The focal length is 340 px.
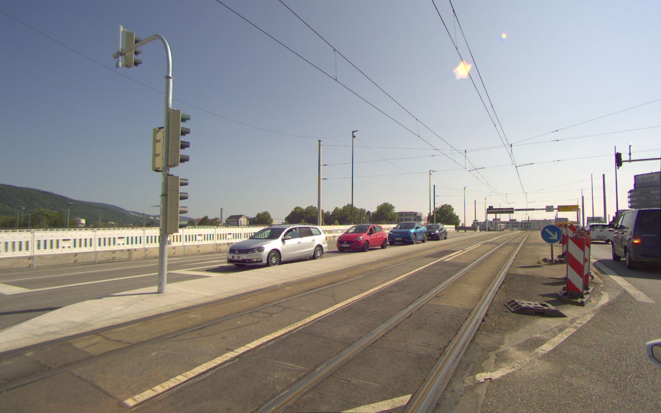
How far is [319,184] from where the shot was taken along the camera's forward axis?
114 ft

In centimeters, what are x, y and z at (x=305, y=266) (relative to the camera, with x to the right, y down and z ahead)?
(-86, 173, 1054)

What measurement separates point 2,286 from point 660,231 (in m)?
18.3

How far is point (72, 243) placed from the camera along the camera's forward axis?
1458 cm

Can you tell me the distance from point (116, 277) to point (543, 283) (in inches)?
453

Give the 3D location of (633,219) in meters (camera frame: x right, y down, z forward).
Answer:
(9.24, 0.29, 10.43)

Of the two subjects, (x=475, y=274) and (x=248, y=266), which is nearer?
(x=475, y=274)

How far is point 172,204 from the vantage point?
273 inches

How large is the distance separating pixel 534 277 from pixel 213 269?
9572 millimetres

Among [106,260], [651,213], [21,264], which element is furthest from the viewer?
[106,260]

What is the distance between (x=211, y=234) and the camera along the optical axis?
805 inches

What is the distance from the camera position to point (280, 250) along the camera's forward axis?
12.1 metres

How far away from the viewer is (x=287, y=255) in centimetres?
1239

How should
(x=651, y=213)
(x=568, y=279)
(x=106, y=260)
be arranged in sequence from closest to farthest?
1. (x=568, y=279)
2. (x=651, y=213)
3. (x=106, y=260)

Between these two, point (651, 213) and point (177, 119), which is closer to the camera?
point (177, 119)

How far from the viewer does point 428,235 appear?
29.4 meters

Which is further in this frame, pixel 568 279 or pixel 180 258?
pixel 180 258

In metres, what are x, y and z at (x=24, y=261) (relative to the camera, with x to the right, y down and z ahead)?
(-11.89, 1.93, 13.09)

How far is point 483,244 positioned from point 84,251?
19766mm

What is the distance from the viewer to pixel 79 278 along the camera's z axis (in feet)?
33.1

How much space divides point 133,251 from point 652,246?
20.3 meters

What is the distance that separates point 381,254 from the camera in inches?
564

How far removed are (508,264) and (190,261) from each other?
12323 millimetres
